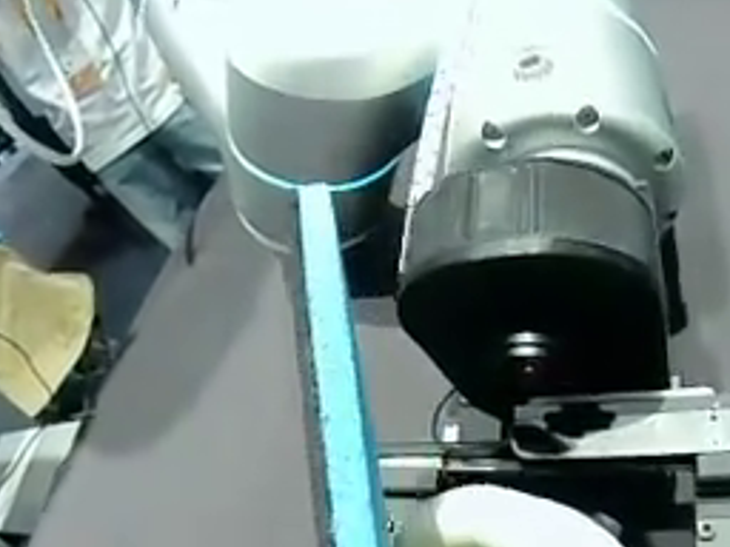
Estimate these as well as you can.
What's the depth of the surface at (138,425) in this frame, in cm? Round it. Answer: around 40 centimeters
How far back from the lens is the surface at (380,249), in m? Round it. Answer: around 0.41 meters
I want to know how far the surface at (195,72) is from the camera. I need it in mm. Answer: around 368 millimeters
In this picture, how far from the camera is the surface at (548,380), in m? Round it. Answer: around 0.15 meters
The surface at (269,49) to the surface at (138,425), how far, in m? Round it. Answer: around 0.28 meters
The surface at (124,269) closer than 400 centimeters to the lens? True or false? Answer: true
